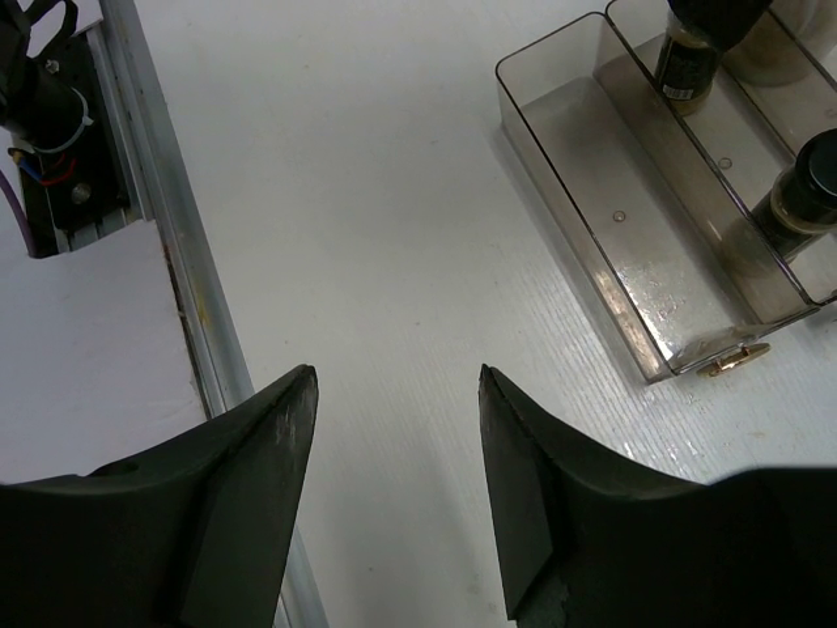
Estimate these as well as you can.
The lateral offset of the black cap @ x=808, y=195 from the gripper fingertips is 0.191 m to the right.
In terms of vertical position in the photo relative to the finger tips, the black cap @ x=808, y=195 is further up.
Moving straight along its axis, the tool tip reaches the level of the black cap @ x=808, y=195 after 0.118 m.
